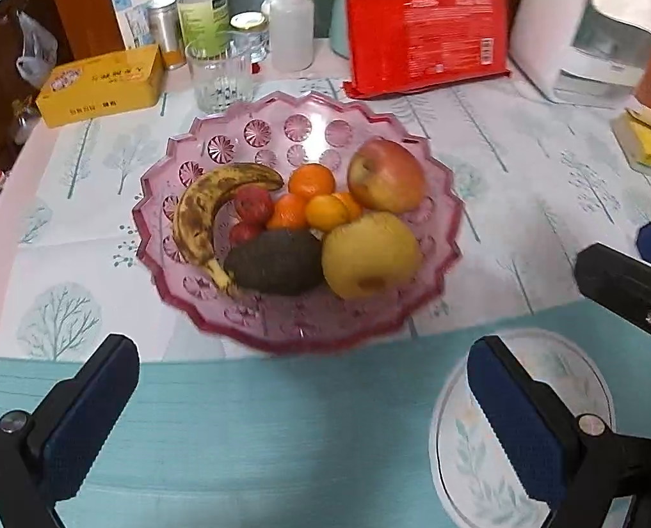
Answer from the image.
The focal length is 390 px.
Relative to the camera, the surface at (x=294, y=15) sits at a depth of forty-five centimetres.
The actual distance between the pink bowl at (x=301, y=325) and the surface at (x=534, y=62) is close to fifty-eight centimetres.
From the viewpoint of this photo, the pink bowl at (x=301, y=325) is twenty-nine centimetres away.
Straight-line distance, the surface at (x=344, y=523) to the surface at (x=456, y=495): nine centimetres.
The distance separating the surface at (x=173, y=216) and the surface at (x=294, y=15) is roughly thirty-four centimetres.
